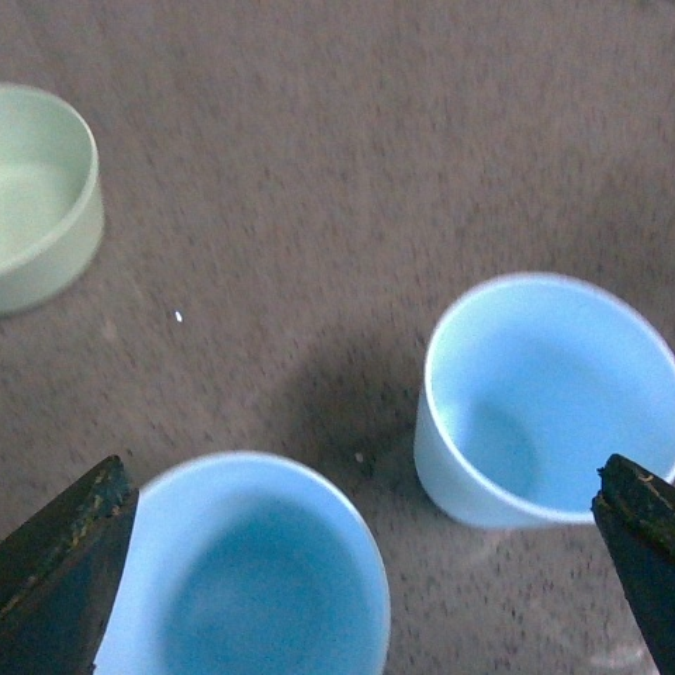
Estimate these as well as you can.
**How far does the blue cup @ x=551, y=378 sit to either side of the jaws? [millimetres] Answer in a sentence.**
I'd say 87 mm to the right.

**The blue cup @ x=551, y=378 — how far ahead of the fingertips along the approach axis? [millimetres] Tell me briefly.**
About 103 mm.

